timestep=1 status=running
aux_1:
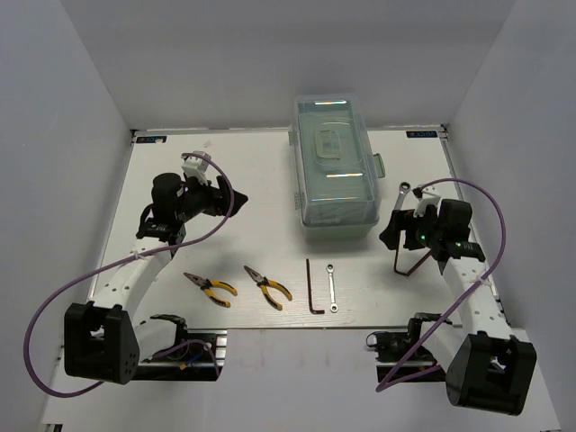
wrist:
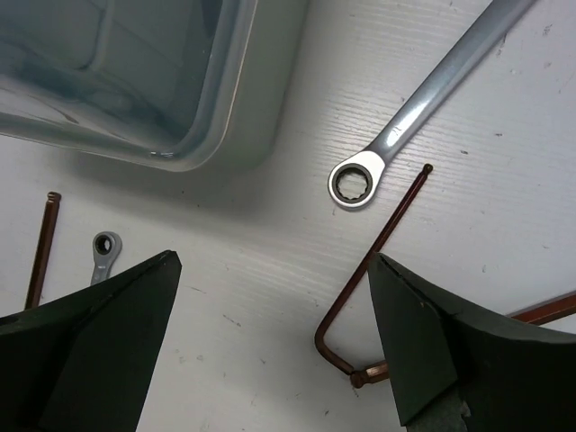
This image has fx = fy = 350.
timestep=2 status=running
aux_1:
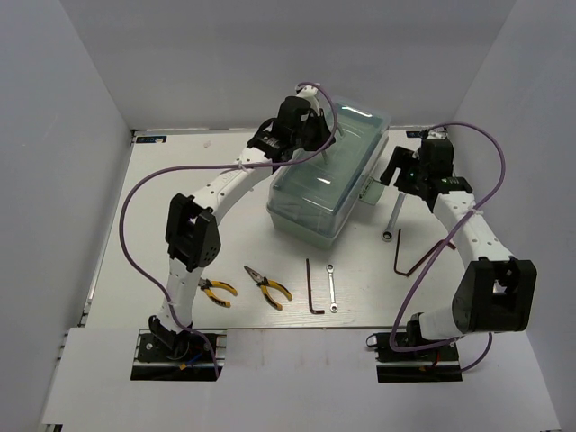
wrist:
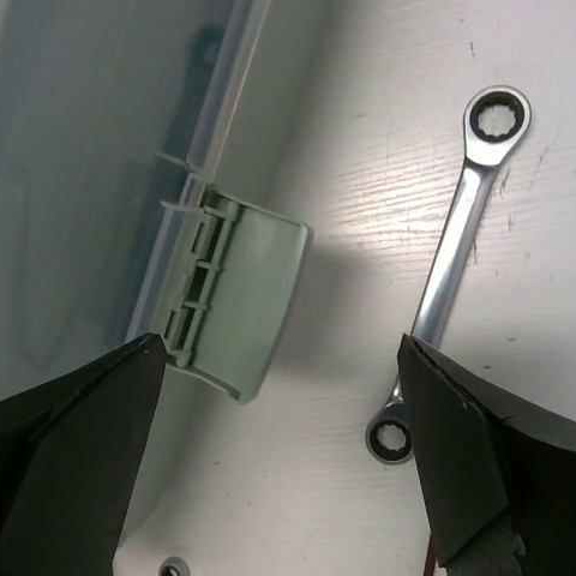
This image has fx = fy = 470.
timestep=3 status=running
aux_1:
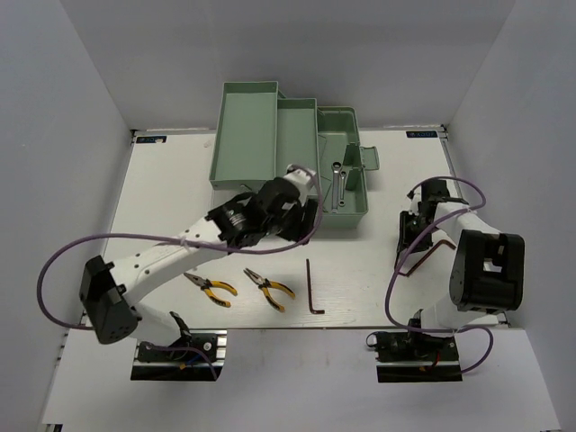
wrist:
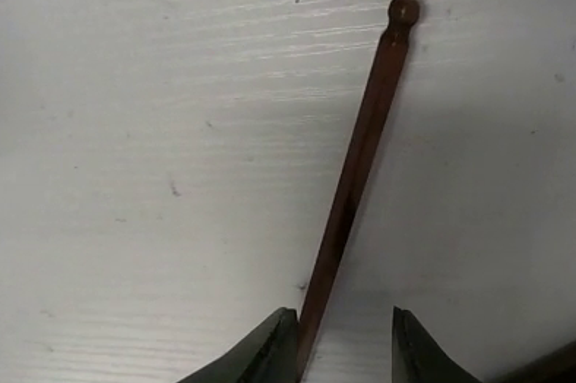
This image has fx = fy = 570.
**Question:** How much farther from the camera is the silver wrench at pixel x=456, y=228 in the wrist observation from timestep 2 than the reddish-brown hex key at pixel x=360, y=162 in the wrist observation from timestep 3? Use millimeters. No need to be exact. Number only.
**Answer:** 150

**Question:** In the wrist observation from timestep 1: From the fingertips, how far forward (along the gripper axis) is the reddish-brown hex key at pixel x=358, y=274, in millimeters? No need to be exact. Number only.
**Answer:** 41

